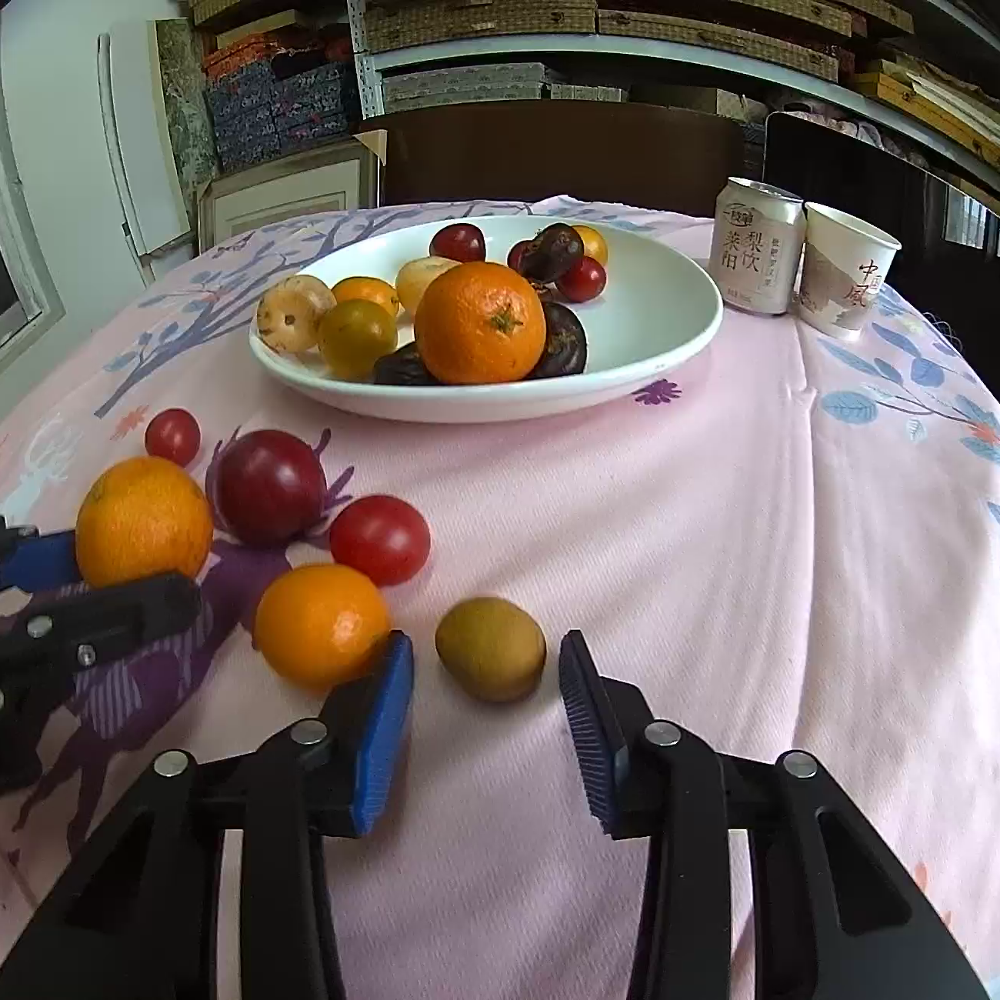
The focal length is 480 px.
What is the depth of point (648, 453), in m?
0.18
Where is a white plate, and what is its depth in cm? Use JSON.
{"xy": [658, 314], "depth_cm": 23.2}
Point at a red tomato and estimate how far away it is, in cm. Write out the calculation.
Location: (379, 536)
Edges: (339, 514), (425, 562)
Apparent size = sqrt((425 - 339)^2 + (562 - 514)^2) = 98 px
Physical size ≈ 2.9 cm
Distance from the camera = focal length * physical size / apparent size = 480 * 2.9 / 98 = 14.2 cm
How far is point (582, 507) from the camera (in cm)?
16.2
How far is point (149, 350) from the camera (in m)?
0.30
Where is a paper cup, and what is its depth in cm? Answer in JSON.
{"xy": [850, 255], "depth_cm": 19.1}
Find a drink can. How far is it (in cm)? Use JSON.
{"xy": [760, 220], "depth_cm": 21.2}
